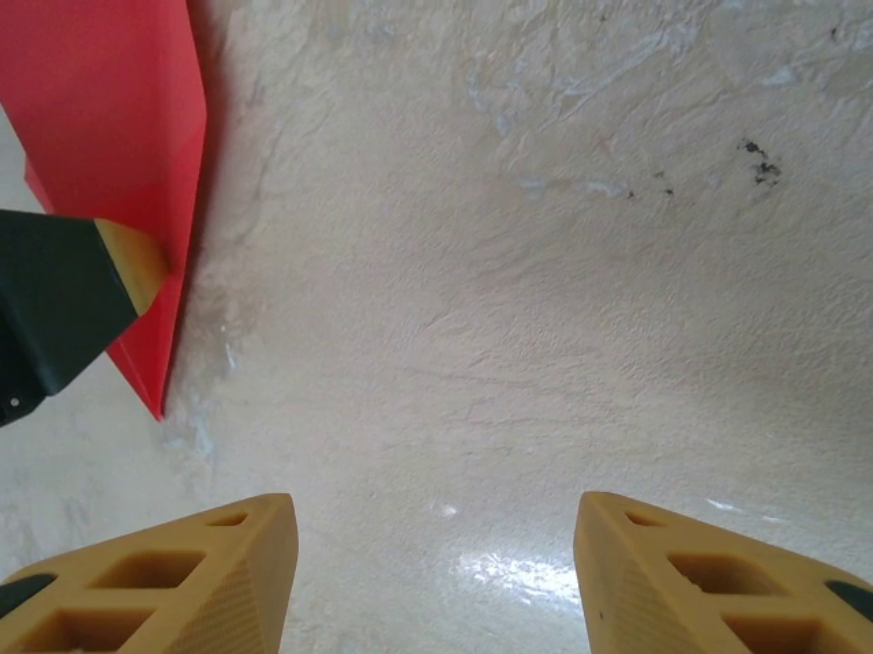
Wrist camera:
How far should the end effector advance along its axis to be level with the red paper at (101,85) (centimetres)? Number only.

16.8

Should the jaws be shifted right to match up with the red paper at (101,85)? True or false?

false

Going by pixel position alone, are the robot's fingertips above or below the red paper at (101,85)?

below

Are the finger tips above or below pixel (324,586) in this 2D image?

above

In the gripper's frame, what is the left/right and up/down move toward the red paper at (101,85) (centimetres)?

left 13.9 / up 6.2

